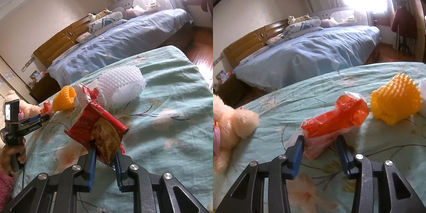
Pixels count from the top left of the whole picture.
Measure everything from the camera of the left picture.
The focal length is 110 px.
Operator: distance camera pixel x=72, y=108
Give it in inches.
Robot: about 12.0 in
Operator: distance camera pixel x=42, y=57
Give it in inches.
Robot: about 72.9 in
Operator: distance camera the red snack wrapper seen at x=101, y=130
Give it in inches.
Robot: about 4.3 in
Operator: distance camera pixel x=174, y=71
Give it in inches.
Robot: about 7.1 in
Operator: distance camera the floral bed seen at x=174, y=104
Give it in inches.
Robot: about 5.7 in
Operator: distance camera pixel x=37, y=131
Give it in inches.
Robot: about 13.7 in
